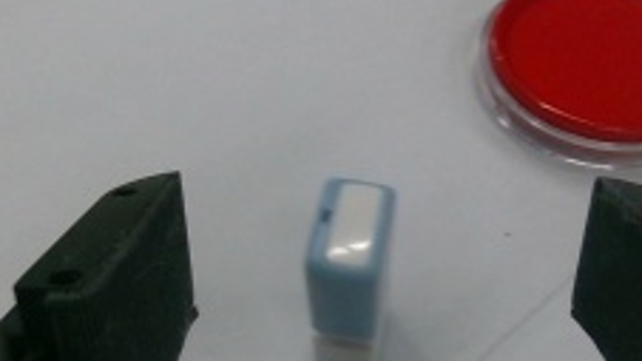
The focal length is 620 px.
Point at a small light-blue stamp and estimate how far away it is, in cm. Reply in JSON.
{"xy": [353, 277], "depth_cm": 11.4}
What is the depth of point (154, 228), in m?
0.094
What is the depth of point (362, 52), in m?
0.219
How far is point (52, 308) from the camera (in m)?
0.073
